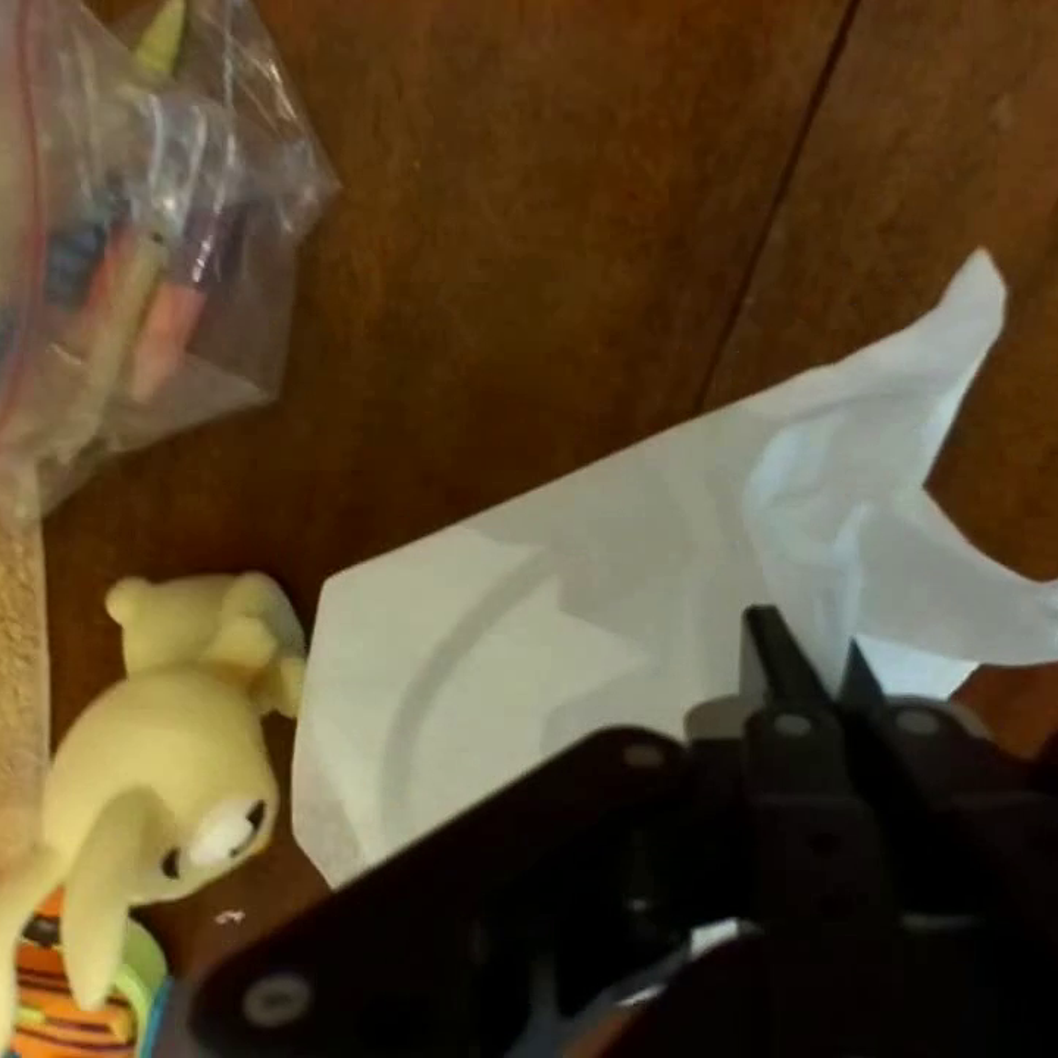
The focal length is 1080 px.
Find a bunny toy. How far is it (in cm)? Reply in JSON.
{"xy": [163, 783], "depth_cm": 24.6}
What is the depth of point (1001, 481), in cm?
29.5
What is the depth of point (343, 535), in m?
0.312
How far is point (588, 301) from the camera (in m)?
0.275
